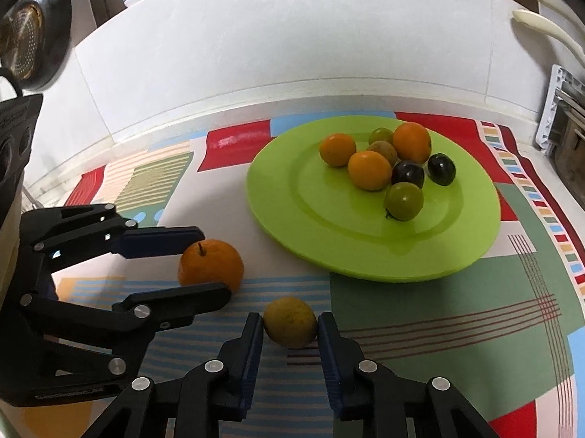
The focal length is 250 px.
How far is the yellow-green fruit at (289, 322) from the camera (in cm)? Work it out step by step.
True size ≈ 2.4 cm
Endpoints: (287, 297), (292, 348)
Size in the image = sqrt((292 - 287)^2 + (348 - 297)^2) = 51 px
Distance = focal length * true size / size in the image = 250 * 2.4 / 51 = 11.8 cm
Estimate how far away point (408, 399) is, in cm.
6.2
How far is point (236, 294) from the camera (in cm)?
15.5
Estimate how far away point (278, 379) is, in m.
0.119
